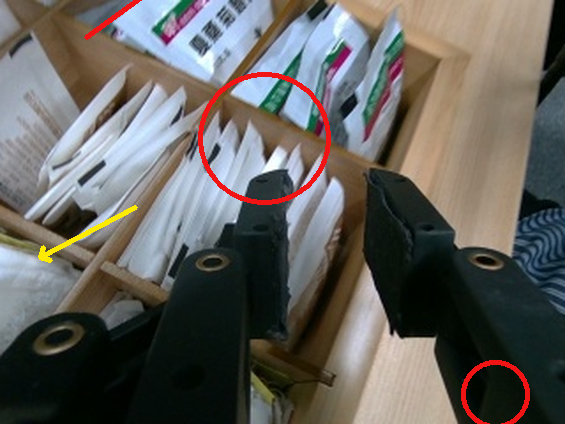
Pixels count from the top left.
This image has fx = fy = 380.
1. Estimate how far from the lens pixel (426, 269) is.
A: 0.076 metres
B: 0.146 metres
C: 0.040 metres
A: 0.076 metres
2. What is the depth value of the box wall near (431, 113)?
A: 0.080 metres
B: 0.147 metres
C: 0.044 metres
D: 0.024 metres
B: 0.147 metres
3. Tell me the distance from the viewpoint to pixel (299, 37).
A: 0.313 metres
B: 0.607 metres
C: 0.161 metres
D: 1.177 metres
C: 0.161 metres
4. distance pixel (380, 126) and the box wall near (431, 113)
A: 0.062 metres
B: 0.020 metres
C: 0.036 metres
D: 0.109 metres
B: 0.020 metres
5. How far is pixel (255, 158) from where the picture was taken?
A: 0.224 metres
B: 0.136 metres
B: 0.136 metres
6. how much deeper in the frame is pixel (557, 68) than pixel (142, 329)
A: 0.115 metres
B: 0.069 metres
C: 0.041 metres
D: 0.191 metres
D: 0.191 metres
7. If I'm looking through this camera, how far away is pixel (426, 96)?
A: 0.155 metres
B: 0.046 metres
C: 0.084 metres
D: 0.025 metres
A: 0.155 metres
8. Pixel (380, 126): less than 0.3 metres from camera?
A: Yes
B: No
A: Yes
